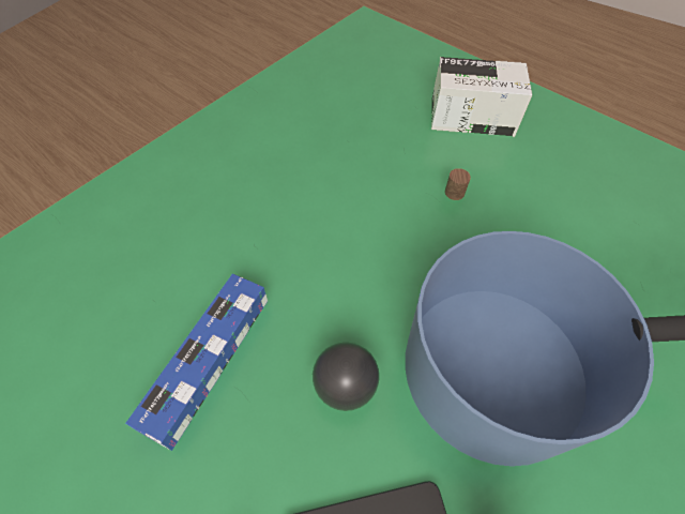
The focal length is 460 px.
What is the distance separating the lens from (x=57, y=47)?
2084 millimetres

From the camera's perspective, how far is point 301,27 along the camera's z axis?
2199 millimetres

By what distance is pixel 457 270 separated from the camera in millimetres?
490

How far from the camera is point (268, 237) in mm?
590

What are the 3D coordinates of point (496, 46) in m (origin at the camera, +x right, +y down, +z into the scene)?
(0.713, -0.976, 2.131)

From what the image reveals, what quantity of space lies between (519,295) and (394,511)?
27.2 cm

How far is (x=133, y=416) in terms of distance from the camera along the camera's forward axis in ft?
1.413

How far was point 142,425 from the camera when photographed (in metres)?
0.426

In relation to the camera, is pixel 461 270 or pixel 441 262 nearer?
pixel 441 262

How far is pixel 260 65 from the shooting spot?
2028mm

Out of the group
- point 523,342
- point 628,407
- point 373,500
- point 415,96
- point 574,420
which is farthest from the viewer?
point 415,96

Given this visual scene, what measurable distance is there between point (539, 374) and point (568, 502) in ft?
0.397

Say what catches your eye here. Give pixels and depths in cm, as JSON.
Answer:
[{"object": "box", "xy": [480, 96], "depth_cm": 64.8}, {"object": "ball", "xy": [346, 376], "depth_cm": 42.4}, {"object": "pot", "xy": [528, 348], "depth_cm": 50.6}]

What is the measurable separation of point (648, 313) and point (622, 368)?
0.156 metres

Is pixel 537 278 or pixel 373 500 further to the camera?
pixel 537 278

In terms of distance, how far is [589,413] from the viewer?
45.2 cm

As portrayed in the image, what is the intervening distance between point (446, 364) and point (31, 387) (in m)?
0.438

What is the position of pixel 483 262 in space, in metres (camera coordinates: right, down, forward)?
(0.152, 0.006, 0.494)
